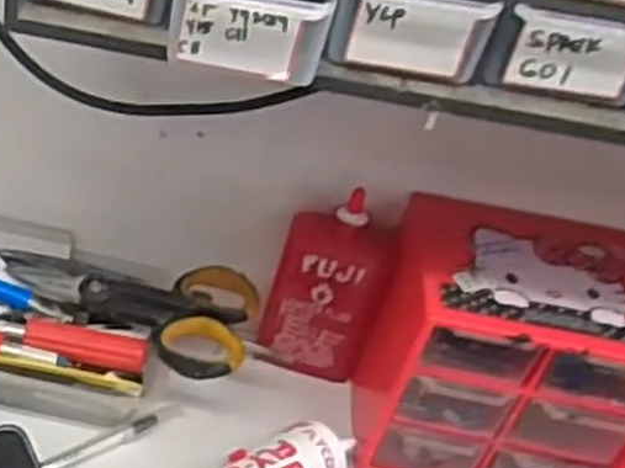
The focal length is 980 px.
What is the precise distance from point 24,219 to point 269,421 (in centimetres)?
18.1

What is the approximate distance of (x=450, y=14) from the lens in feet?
1.170

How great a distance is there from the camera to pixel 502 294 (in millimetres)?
487

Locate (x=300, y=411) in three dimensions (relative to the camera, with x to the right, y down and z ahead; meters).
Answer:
(-0.008, 0.101, 0.566)

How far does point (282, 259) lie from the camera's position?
0.545 meters

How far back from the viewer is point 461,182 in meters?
0.559

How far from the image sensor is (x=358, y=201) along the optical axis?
1.720 feet

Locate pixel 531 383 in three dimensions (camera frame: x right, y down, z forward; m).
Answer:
(0.099, 0.072, 0.496)

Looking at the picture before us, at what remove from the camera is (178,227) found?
550 mm

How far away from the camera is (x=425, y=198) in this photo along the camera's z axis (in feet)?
1.766

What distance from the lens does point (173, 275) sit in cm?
55.7

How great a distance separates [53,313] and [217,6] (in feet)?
0.815

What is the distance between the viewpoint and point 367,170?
0.535 m

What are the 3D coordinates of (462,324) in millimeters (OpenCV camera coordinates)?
(64, 42, 469)
